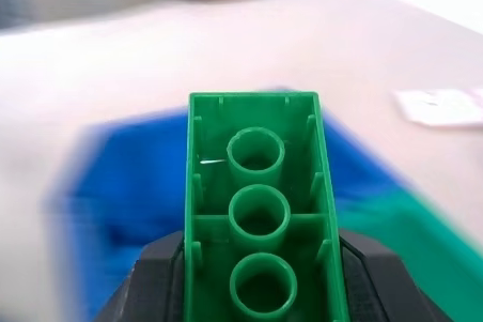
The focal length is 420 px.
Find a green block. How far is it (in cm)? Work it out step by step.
Location: (233, 289)
Edges: (185, 231), (337, 229)
Span in pixels = sqrt((337 - 185)^2 + (231 - 229)^2) = 152 px
Physical span ≈ 2.8 cm
Distance = focal length * physical span / span in pixels = 420 * 2.8 / 152 = 7.7 cm
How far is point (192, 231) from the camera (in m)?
0.081
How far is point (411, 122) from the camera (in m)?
0.424
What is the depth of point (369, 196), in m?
0.211
